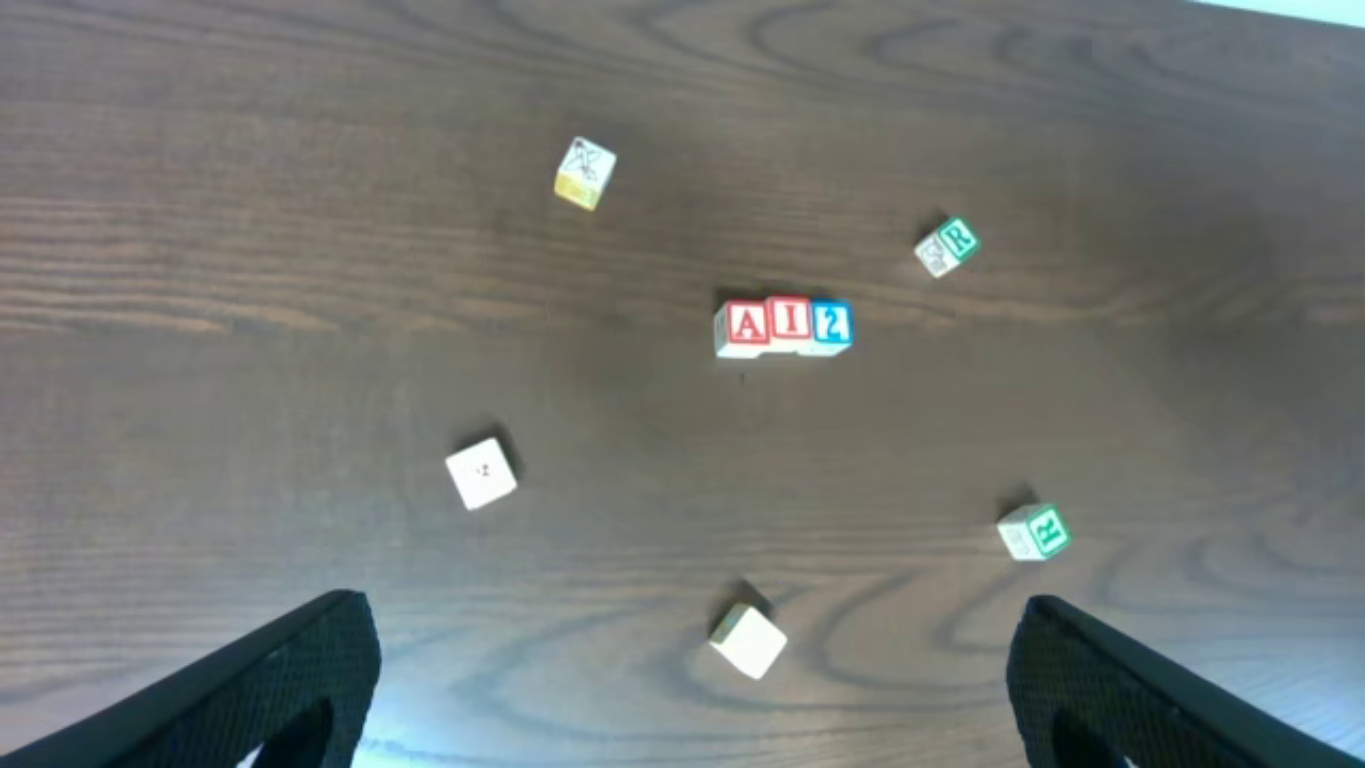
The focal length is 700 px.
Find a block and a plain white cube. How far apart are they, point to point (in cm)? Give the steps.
Block: pixel (747, 638), depth ≈ 41.0 cm
Plain white cube: pixel (480, 470), depth ≈ 39.4 cm
Difference across the image ≈ 18.4 cm
Depth difference = 41.0 - 39.4 = 1.6 cm
Straight-line distance = √(difference across the image² + depth difference²) = √(18.4² + 1.6²) = 18.5 cm
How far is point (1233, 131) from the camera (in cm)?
67.5
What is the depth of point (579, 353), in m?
0.455
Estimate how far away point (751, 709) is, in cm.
43.1
